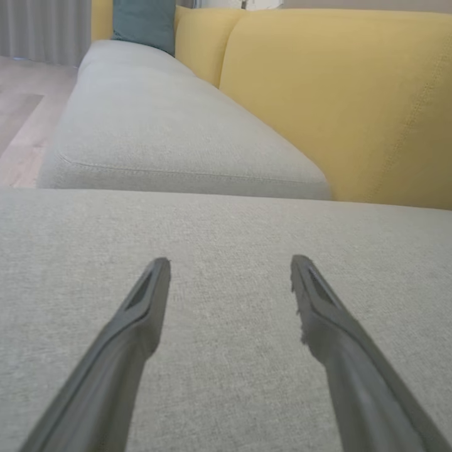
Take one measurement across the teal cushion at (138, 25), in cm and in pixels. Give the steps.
Actual span ≈ 43.3 cm
Endpoints: (113, 25), (173, 27)
Span in pixels = sqrt((173 - 113)^2 + (27 - 25)^2) = 60 px
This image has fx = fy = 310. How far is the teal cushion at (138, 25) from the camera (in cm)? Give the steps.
Distance from the camera = focal length * actual span / span in pixels = 310 * 43.3 / 60 = 223.7 cm
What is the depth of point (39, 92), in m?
1.971
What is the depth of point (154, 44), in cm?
225.6
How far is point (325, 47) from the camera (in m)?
0.754
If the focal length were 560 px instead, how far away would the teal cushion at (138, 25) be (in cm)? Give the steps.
Distance from the camera = focal length * actual span / span in pixels = 560 * 43.3 / 60 = 404.1 cm
